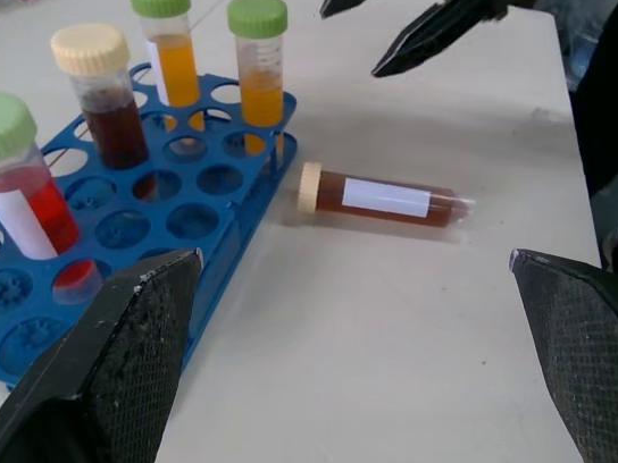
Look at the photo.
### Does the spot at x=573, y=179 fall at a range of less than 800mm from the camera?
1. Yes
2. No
1. Yes

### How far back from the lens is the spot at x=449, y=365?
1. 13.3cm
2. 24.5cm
2. 24.5cm

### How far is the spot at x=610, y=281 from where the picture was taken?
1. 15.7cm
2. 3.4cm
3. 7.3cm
3. 7.3cm

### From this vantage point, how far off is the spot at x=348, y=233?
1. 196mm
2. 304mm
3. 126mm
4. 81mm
2. 304mm

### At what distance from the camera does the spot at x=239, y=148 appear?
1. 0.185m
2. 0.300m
2. 0.300m

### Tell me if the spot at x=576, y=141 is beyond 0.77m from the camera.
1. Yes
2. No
2. No

